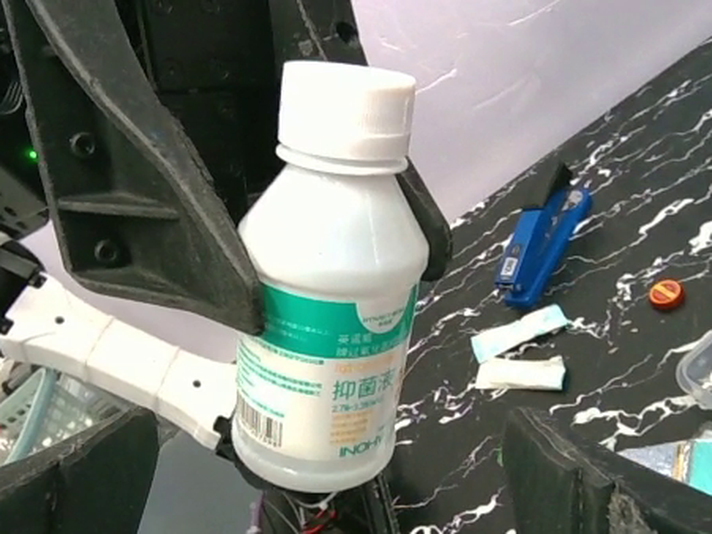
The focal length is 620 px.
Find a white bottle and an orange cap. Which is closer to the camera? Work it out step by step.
White bottle: pixel (335, 239), depth ≈ 12.9 cm
Orange cap: pixel (668, 293), depth ≈ 50.2 cm
Compare the depths: 12.9 < 50.2
Answer: white bottle
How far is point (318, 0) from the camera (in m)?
0.181
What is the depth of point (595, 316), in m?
0.544
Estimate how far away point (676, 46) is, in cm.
70.1
